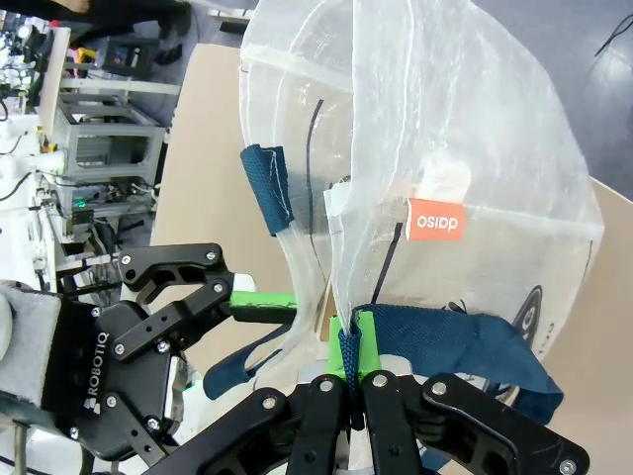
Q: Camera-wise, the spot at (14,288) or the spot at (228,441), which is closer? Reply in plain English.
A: The spot at (228,441), it seems.
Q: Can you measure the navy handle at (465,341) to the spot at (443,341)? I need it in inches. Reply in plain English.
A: About 0.6 inches, straight-line.
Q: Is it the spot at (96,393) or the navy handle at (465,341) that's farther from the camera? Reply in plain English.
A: The navy handle at (465,341) is deeper.
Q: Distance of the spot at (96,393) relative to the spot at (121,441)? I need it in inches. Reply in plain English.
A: About 1.0 inches apart.
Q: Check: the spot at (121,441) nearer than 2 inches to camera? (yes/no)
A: No.
